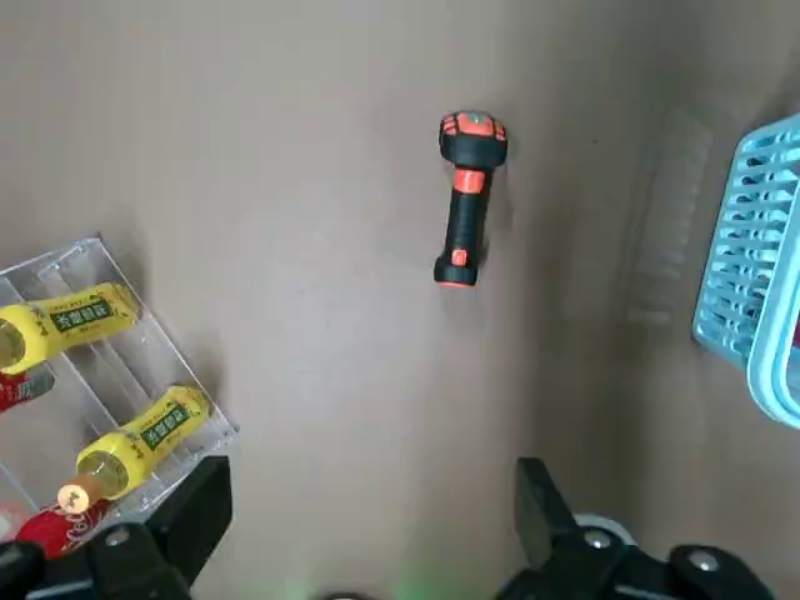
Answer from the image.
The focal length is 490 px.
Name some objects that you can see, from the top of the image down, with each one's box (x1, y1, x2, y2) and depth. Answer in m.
- black and orange flashlight: [434, 111, 508, 288]; 0.512 m
- light blue plastic basket: [694, 115, 800, 429]; 0.491 m
- clear plastic tray: [0, 238, 236, 524]; 0.646 m
- yellow bottle: [0, 282, 139, 375]; 0.467 m
- red can: [0, 364, 55, 412]; 0.559 m
- yellow bottle: [58, 385, 211, 514]; 0.480 m

